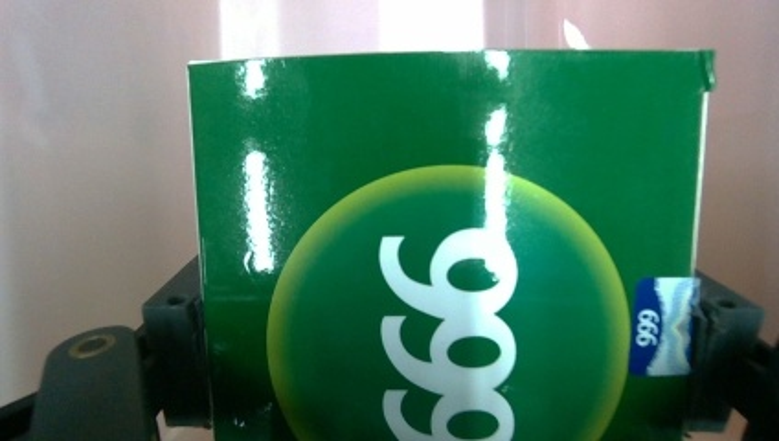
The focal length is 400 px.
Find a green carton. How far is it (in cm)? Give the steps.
Position in the image: (447, 195)
Opposite edges: (201, 246), (693, 246)
Size in pixels = 693 - 201 = 492 px
Actual size: about 8.1 cm
Distance from the camera = focal length * actual size / size in pixels = 400 * 8.1 / 492 = 6.6 cm
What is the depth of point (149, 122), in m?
0.185
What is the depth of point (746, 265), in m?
0.205
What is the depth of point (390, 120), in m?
0.061
